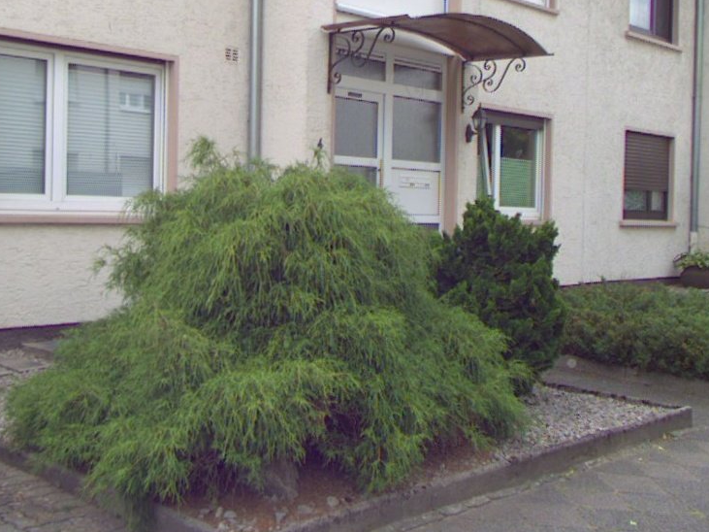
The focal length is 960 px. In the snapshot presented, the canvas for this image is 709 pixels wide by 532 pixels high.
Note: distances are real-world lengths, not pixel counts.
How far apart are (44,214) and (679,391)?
17.1ft

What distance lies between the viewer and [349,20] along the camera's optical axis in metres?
8.77

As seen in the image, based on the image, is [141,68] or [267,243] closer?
[267,243]

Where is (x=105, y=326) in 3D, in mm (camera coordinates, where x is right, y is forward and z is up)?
(-1309, 4923, -307)

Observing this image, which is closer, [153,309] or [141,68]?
[153,309]

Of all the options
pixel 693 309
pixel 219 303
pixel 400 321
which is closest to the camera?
pixel 219 303

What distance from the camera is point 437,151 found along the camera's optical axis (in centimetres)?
1079

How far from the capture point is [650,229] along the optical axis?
15.8m

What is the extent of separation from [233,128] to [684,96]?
1008cm

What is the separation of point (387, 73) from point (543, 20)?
13.8 feet

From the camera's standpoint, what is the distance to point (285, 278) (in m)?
4.59

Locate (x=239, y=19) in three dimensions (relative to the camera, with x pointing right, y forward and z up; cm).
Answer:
(-109, 895, 223)

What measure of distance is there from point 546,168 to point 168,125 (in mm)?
6660

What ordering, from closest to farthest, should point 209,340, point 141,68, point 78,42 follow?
point 209,340, point 78,42, point 141,68

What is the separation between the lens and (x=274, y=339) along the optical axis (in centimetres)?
440

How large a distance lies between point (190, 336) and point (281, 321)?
535 millimetres

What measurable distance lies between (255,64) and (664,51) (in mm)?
9123

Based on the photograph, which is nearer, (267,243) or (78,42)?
(267,243)

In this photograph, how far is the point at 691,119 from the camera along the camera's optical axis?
55.0ft

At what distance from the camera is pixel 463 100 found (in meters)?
10.6

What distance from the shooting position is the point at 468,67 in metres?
10.6

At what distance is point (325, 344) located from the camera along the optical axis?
4.41 m

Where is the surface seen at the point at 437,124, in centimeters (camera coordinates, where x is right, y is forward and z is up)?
(88, 1077, 150)
